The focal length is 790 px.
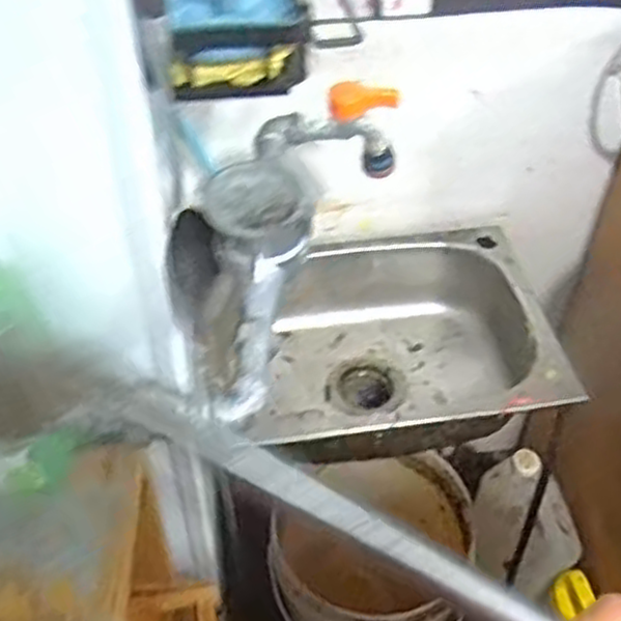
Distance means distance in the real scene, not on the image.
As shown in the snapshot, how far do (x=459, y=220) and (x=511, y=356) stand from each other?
0.21 metres

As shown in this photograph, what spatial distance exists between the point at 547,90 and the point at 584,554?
2.480 feet

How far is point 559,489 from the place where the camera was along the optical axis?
1.33m

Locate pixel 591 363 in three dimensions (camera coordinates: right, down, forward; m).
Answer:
(0.429, 0.081, 1.200)

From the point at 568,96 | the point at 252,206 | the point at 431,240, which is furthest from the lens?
the point at 431,240

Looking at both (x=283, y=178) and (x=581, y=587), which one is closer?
(x=283, y=178)

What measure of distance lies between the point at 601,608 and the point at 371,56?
30.11 inches

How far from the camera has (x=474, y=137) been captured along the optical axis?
42.44 inches

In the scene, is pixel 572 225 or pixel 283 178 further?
pixel 572 225

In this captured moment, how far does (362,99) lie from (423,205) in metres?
0.42

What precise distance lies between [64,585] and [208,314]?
250mm

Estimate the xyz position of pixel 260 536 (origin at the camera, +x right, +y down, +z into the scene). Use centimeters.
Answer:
(-7.6, 34.3, 121.4)

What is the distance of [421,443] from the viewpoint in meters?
0.97

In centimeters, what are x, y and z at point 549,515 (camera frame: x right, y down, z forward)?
(39.7, 34.0, 131.4)

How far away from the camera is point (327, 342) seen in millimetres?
1198

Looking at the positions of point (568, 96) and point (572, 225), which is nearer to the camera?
point (568, 96)

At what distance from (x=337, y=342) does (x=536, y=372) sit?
32.5 cm

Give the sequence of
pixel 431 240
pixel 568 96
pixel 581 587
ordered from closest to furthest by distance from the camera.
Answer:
pixel 568 96
pixel 431 240
pixel 581 587

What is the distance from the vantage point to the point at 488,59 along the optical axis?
99.7cm

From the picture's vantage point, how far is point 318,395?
3.726 ft

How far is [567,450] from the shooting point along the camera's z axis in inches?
50.83

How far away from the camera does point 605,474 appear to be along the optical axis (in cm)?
121.1

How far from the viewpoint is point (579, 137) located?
1.08 m
